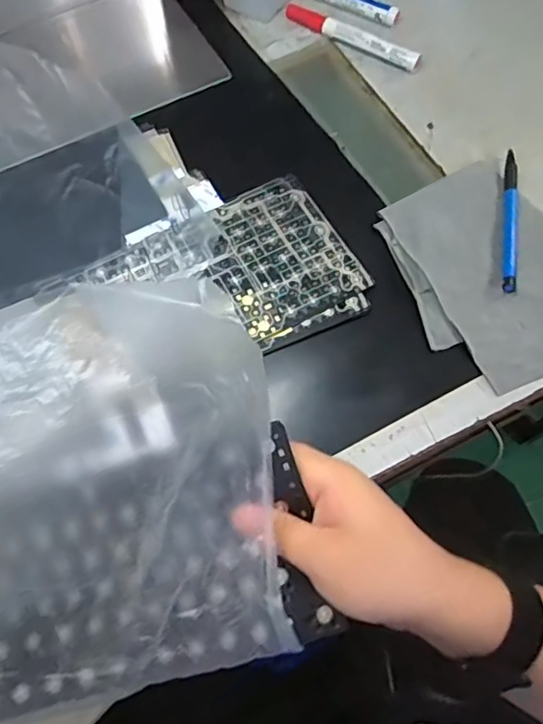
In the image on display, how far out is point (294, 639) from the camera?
0.314 metres

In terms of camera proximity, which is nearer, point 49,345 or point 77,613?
point 49,345

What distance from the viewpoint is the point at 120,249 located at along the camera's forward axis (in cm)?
45.0

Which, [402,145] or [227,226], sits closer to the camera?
[227,226]

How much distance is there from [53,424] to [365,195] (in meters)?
0.325

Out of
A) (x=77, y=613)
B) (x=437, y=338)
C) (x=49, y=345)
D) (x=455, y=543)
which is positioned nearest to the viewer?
(x=49, y=345)

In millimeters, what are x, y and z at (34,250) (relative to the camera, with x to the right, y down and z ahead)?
(-191, -90, 454)

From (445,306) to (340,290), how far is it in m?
0.078

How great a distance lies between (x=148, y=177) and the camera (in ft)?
1.576

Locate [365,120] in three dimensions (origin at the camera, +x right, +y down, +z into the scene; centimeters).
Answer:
(8.5, -21.9, 52.5)

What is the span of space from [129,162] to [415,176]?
0.795 feet

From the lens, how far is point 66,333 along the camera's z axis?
0.305 m

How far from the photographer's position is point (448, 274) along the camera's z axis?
1.442ft

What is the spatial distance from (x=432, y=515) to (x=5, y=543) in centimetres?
59.5

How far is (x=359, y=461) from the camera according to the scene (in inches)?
15.36

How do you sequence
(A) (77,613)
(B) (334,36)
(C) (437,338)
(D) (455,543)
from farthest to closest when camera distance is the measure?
(D) (455,543)
(B) (334,36)
(C) (437,338)
(A) (77,613)

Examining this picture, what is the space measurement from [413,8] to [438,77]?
9.3cm

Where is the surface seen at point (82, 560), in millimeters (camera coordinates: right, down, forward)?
(-114, 120, 344)

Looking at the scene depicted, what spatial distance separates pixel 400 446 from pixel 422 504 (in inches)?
17.62

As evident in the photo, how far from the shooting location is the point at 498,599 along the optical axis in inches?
12.27

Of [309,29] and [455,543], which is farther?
[455,543]

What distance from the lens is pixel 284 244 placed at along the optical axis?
1.487ft

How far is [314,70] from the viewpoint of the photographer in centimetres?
55.1
